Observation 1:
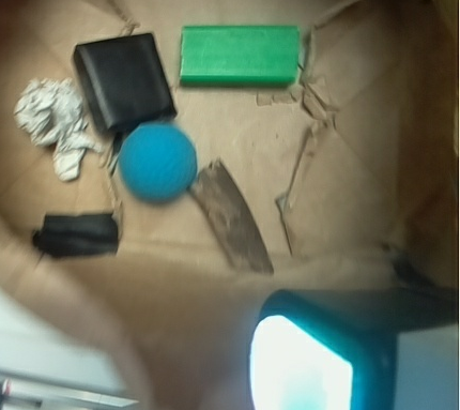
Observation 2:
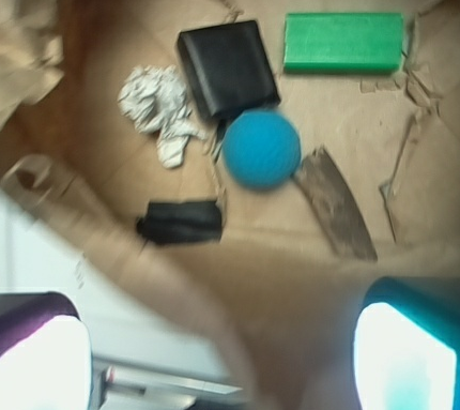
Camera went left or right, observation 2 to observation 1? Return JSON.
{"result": "right"}
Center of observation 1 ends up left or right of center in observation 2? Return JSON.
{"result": "right"}
